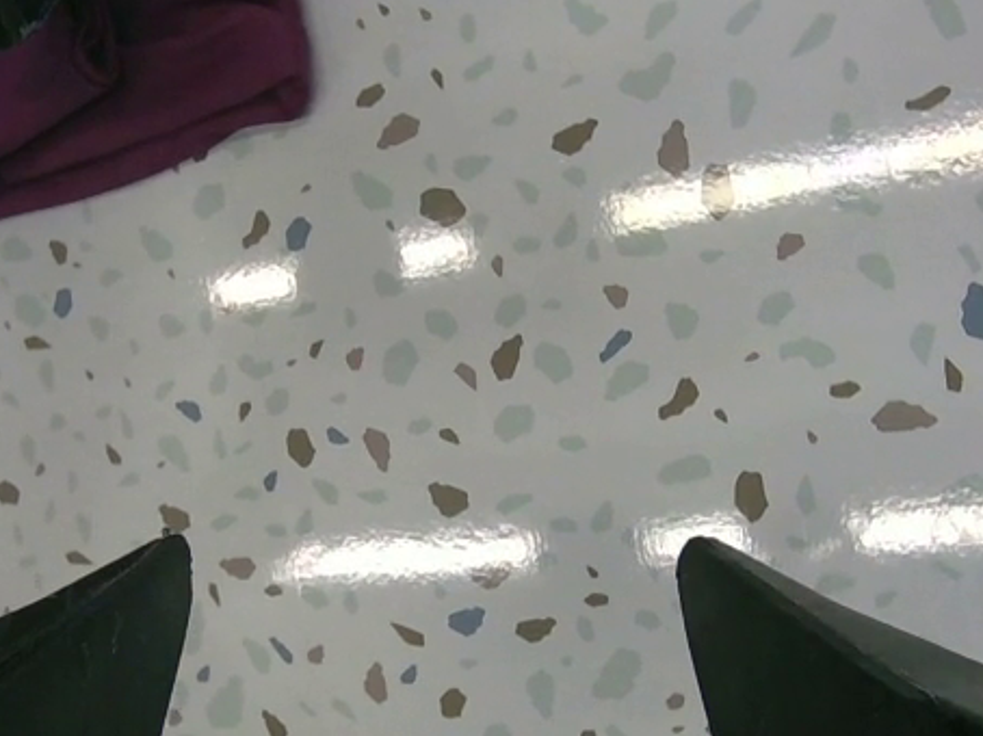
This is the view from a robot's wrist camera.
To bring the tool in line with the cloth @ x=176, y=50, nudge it left.
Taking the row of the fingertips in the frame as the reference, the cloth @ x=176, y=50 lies above it.
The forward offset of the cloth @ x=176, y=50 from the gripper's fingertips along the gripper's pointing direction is 29 cm.
